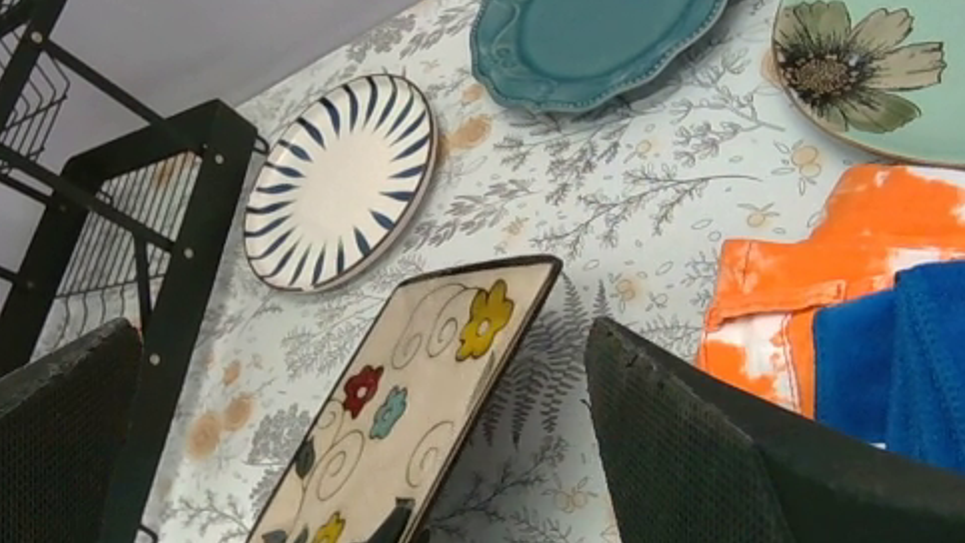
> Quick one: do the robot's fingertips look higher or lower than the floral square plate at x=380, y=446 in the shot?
higher
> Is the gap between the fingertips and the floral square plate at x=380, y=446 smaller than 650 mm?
yes
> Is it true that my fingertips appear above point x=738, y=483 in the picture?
yes
